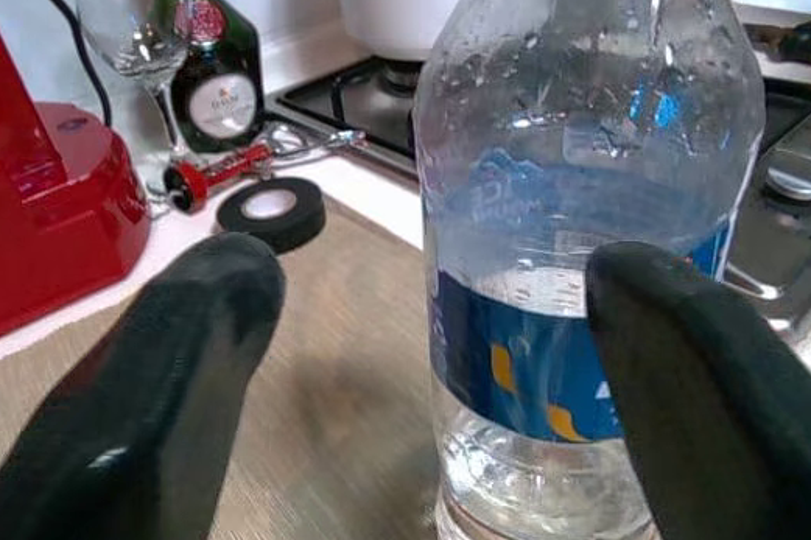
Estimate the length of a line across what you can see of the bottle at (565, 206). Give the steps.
Actual size: about 5.7 cm
Edge pixels: (422, 206), (737, 206)
Size in pixels = 737 - 422 = 315 px
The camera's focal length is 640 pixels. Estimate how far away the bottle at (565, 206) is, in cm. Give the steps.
Depth = focal length * actual size / size in pixels = 640 * 5.7 / 315 = 11.6 cm
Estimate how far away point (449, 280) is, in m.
0.128
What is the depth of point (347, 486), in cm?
24.8
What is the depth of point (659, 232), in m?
0.108
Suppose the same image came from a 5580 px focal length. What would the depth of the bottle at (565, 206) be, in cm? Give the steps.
Depth = focal length * actual size / size in pixels = 5580 * 5.7 / 315 = 101.0 cm
